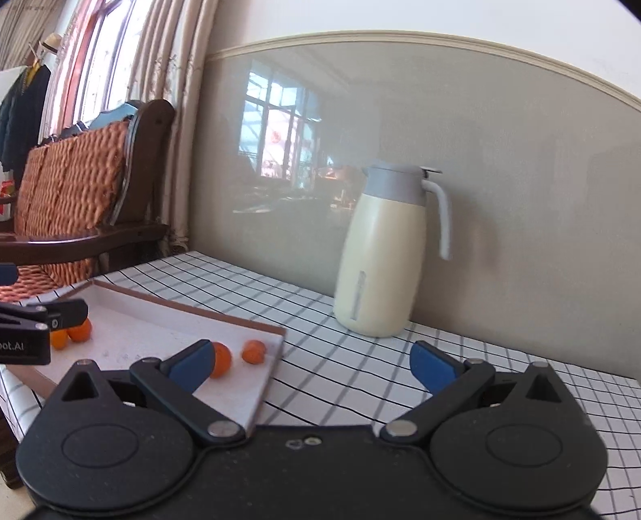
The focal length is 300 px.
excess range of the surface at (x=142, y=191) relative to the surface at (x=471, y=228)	17.0 cm
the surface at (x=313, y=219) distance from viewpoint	62.8 cm
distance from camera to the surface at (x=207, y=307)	47.7 cm
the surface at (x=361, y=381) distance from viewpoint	35.5 cm
